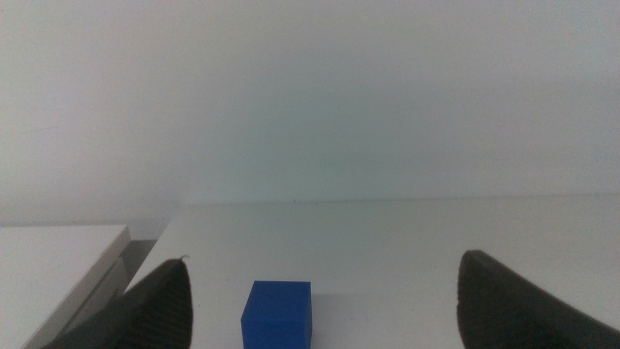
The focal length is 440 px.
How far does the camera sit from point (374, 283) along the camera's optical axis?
1.499 ft

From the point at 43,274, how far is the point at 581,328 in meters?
0.538

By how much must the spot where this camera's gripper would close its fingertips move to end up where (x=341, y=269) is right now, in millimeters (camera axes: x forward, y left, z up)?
(364, -31, -73)

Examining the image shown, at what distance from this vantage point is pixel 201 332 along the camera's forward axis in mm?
398

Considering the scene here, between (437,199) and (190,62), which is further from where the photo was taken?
(437,199)

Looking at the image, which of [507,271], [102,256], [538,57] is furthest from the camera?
[538,57]

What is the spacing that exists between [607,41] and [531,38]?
0.315ft

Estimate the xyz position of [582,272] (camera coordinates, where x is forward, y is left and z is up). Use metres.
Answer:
(0.461, -0.286, -0.103)

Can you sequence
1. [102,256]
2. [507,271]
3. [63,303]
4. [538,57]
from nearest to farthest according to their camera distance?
1. [507,271]
2. [63,303]
3. [102,256]
4. [538,57]

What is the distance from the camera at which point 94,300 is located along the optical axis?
0.488 m

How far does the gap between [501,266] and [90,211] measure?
667 mm

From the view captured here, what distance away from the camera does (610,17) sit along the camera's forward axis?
0.538 meters

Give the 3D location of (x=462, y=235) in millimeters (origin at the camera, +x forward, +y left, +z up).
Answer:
(542, -188, -74)

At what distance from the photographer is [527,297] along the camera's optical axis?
90mm

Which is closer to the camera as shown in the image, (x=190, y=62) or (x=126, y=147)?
(x=190, y=62)

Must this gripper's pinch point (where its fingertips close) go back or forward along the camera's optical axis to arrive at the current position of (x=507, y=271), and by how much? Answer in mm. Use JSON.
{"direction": "back", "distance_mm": 17}

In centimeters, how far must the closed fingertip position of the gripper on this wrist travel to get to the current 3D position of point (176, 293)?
3.8

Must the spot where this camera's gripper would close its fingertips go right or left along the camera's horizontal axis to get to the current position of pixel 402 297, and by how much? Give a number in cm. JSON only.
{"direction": "right", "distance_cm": 8.8}

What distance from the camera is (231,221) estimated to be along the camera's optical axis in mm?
599

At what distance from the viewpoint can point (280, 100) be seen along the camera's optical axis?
587 mm

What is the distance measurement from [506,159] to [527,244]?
0.143 metres

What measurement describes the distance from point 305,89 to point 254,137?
0.098 meters

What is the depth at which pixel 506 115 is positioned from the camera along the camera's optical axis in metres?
0.590

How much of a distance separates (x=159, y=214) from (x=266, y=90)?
252 millimetres

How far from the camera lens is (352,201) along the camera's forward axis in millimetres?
640

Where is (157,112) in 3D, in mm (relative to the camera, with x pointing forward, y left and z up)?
(598, 207, 84)

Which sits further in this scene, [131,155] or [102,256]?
[131,155]
